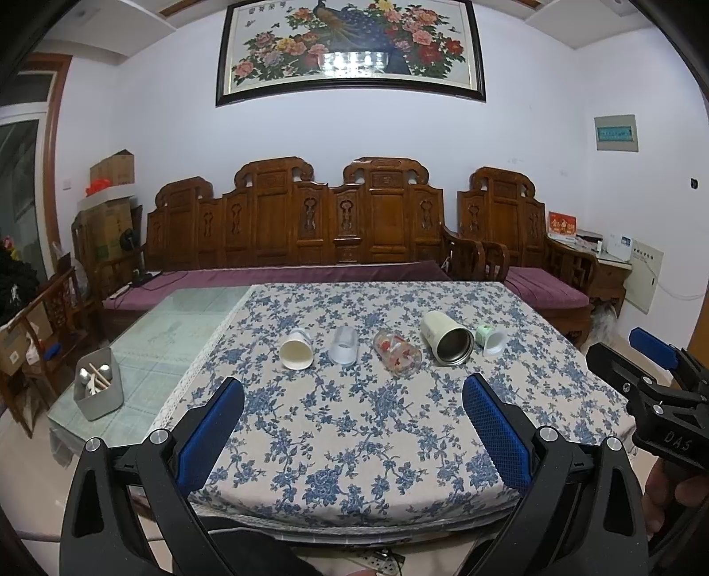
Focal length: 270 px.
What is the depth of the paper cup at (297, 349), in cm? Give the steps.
Physical size: about 7.4 cm
Opposite edges: (278, 355), (312, 345)
Size in the image = sqrt((312 - 278)^2 + (355 - 345)^2) = 35 px
Depth = focal length * physical size / size in the image = 270 * 7.4 / 35 = 57.1 cm
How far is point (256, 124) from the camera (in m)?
1.423
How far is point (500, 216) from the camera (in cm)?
155.5
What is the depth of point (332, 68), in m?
1.271
